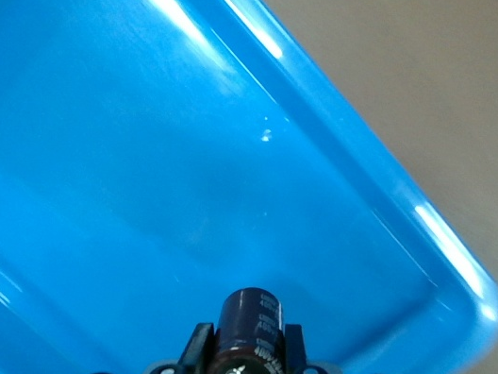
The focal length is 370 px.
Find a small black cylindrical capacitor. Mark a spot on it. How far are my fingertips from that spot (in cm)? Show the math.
Where the fingertips would meet: pixel (247, 358), depth ~ 16.4 cm
Small black cylindrical capacitor: pixel (245, 348), depth ~ 13.3 cm
Ahead = object depth - fingertip depth = 13.3 - 16.4 = -3.1 cm
Right of the fingertips ~ 0.1 cm
Down from the fingertips ~ -1.6 cm
Straight-line distance = sqrt(ahead**2 + right**2 + down**2) = sqrt((-3.1)**2 + 0.1**2 + (-1.6)**2) = 3.5 cm
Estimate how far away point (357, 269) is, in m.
0.221
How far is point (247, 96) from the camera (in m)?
0.196
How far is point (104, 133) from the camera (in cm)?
20.5
